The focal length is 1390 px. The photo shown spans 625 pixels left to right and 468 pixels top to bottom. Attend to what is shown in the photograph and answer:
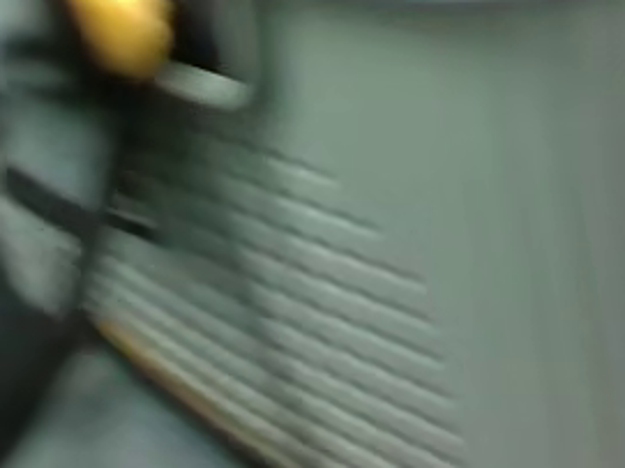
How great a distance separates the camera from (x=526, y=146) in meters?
0.267

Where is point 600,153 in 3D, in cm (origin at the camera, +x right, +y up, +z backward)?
(5.4, 1.5, -26.7)

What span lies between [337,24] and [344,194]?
46mm

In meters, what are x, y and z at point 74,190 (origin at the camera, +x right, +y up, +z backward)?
(-0.058, 0.011, -0.338)

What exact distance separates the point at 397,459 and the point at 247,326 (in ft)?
0.179

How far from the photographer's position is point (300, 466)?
1.292 ft

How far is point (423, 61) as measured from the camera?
0.266 metres

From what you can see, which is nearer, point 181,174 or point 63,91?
point 63,91

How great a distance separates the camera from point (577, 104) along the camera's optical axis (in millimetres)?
260

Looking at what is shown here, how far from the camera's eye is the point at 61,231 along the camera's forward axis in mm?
349

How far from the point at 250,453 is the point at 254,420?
2.0 centimetres

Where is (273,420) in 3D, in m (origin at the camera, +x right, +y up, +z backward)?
(-0.011, -0.052, -0.392)

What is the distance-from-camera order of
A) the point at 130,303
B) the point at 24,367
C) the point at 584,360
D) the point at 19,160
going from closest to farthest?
1. the point at 584,360
2. the point at 19,160
3. the point at 130,303
4. the point at 24,367

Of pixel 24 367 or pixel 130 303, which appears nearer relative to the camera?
pixel 130 303

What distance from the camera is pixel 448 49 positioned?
10.24 inches

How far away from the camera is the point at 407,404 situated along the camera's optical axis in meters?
0.334

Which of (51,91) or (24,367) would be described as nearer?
(51,91)

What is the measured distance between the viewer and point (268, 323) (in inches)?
14.39

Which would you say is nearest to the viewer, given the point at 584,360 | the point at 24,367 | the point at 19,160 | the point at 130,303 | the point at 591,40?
the point at 591,40

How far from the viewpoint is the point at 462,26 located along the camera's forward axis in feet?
0.835

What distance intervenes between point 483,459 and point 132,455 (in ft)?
0.513

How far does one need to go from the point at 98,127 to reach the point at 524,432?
0.390 ft

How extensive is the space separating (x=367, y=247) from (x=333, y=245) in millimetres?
13
